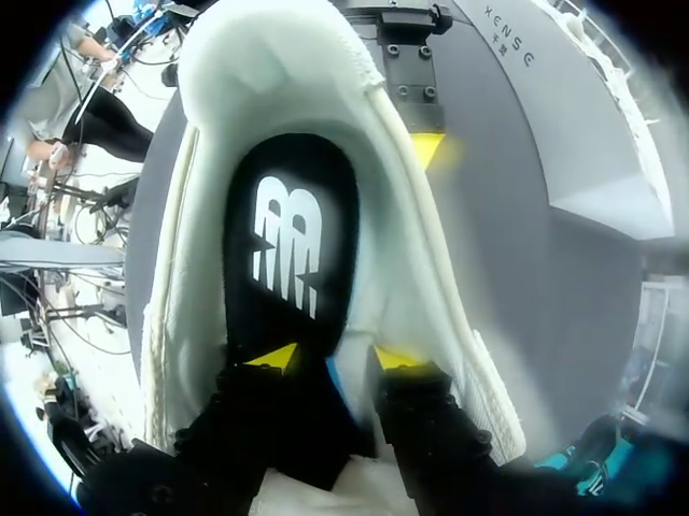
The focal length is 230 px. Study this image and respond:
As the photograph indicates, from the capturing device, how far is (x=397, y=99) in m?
0.072

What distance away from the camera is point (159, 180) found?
0.145 meters

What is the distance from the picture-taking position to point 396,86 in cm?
7.1

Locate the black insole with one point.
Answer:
(289, 242)

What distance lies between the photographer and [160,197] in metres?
0.143

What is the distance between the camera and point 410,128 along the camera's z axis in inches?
3.03

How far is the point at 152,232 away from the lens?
0.145 metres

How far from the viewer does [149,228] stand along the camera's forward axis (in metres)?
0.147
